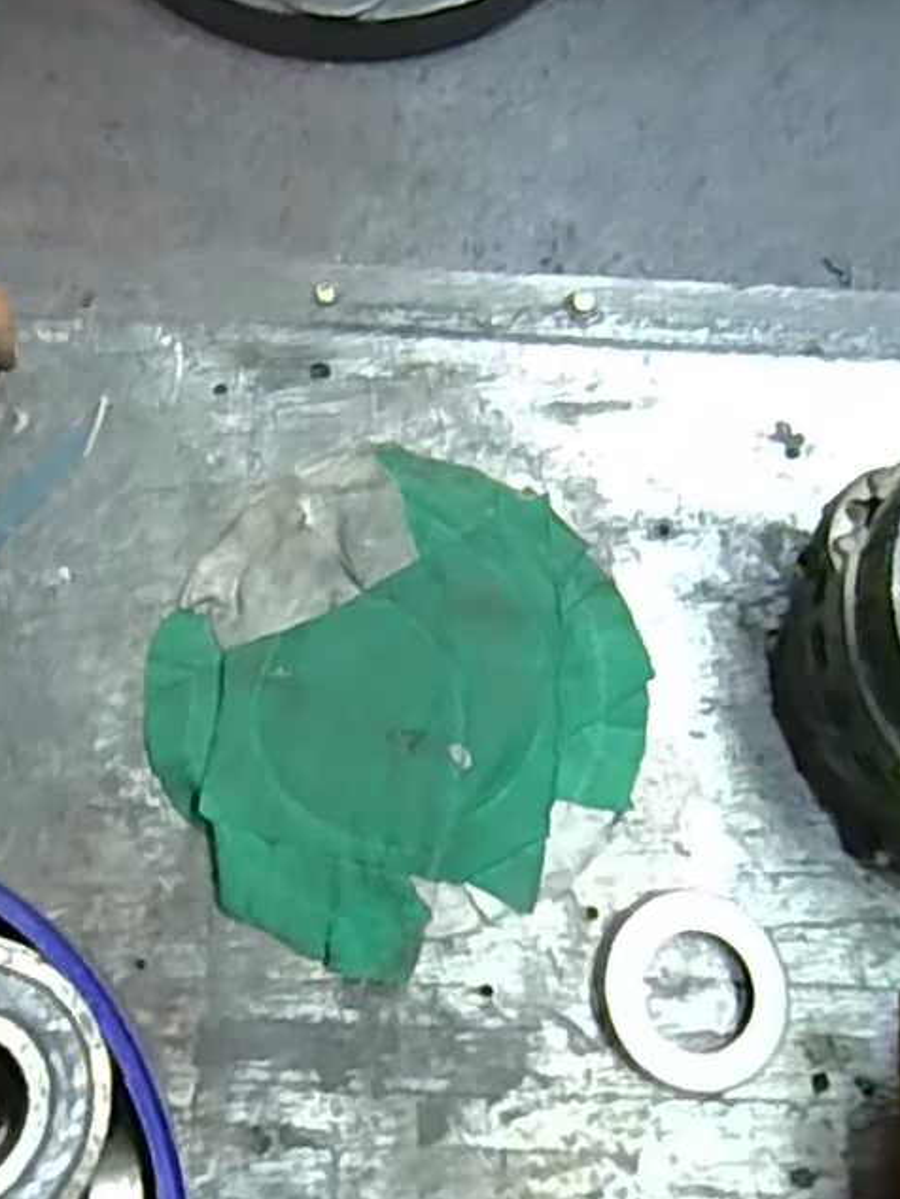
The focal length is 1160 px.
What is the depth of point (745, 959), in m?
0.37
